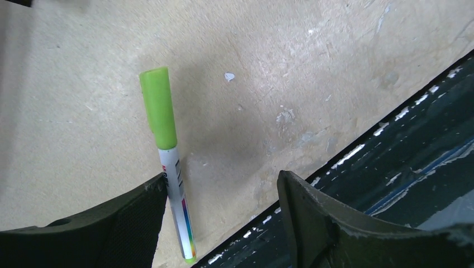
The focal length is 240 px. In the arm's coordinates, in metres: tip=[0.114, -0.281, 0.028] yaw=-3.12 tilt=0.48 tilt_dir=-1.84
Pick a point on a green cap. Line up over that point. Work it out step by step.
Green cap: pixel (153, 77)
Spot straight below the gripper: (224, 162)
Gap right in the picture ~ -0.035 m
Gap up in the picture ~ 0.062 m
Picture right, in the arm's axes = (cos(yaw), sin(yaw)) = (cos(-3.12), sin(-3.12)) = (-1.000, -0.022)
Picture up, in the arm's axes = (-sin(yaw), cos(yaw)) = (0.022, -1.000)
Move = gap right * picture right + gap up * picture up = -0.035 * (-1.000, -0.022) + 0.062 * (0.022, -1.000) = (0.036, -0.061) m
New position = tip + move = (0.114, -0.281) + (0.036, -0.061) = (0.150, -0.342) m
Length of the move = sqrt(0.036**2 + (-0.061)**2) = 0.071 m
Lined up to begin with (within 0.02 m)? 0.071 >= 0.02, so no
